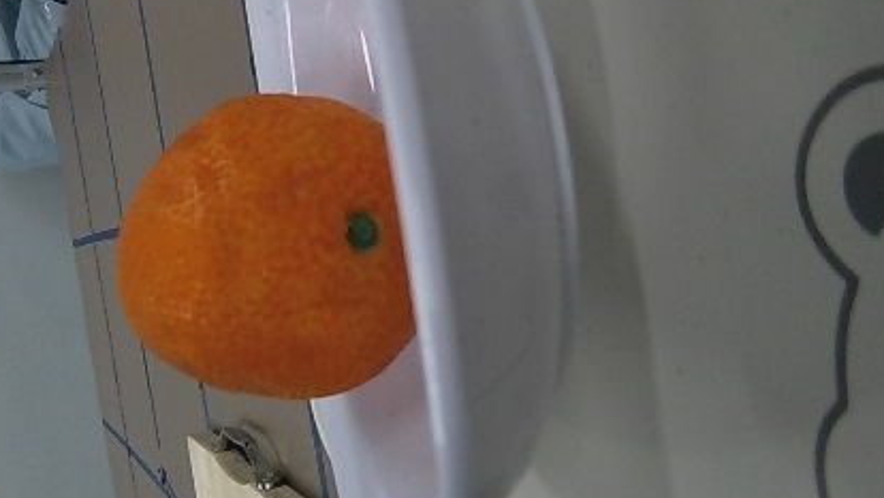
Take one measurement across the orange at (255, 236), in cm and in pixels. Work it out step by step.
Actual size ≈ 4.9 cm
Opposite edges: (235, 99), (279, 395)
Apparent size = √((279 − 235)² + (395 − 99)²) = 299 px
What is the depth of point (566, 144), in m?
0.221
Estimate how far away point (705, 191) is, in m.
0.185
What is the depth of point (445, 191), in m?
0.108
